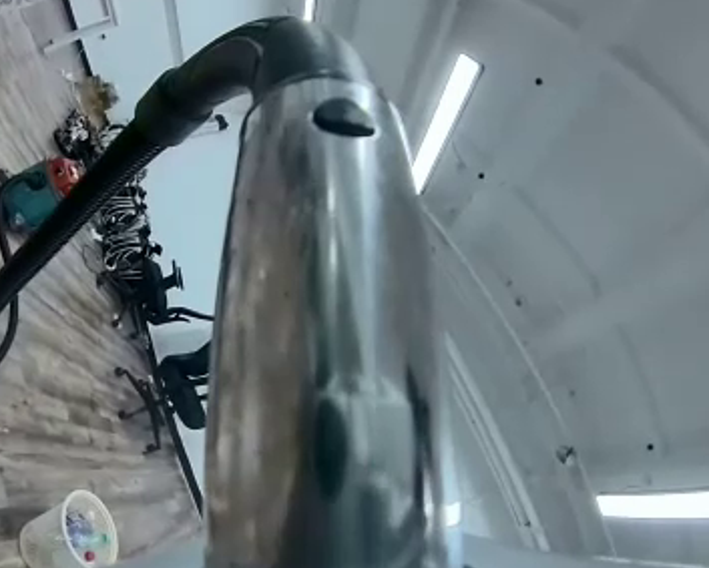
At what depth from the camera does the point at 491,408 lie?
2.909 metres

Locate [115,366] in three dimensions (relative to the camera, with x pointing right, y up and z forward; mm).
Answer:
(-1744, -508, 1788)

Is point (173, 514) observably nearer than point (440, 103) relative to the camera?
Yes

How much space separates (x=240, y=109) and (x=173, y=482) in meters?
5.612

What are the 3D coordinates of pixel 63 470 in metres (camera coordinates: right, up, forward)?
(-1.199, -0.682, 0.759)

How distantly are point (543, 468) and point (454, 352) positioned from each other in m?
1.679

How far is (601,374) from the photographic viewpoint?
2.398 meters

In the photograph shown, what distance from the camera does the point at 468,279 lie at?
327.4 centimetres

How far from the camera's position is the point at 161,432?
6.776ft

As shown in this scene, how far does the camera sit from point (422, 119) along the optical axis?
325.9cm

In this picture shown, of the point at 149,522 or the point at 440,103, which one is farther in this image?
the point at 440,103

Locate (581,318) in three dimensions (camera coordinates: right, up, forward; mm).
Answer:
(2103, -203, 2544)

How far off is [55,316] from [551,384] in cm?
423.9

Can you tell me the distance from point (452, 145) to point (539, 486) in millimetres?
3695

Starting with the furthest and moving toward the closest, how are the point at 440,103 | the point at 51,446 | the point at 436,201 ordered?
the point at 436,201, the point at 440,103, the point at 51,446

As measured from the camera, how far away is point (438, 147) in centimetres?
243.1

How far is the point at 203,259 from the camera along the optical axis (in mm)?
3312

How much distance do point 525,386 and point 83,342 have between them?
12.311 ft

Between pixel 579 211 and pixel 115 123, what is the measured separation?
19.139ft

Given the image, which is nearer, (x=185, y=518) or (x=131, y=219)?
(x=185, y=518)

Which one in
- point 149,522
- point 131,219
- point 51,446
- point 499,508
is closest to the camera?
point 51,446

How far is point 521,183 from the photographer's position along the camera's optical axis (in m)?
2.779

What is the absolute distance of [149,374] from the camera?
96.88 inches
